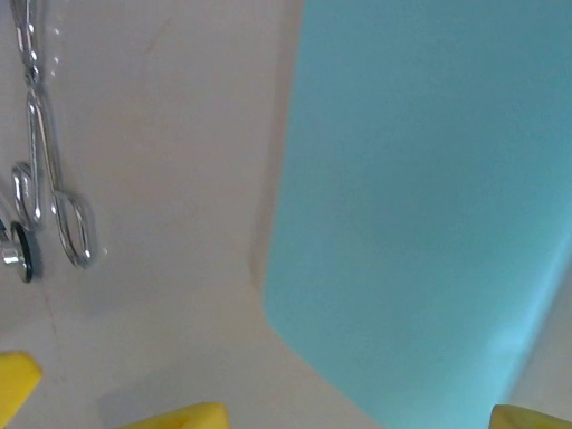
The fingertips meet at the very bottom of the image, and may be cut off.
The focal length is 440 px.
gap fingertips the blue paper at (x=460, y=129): 8.0 cm
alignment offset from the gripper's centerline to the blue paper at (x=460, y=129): 2.7 cm right / 5.3 cm up
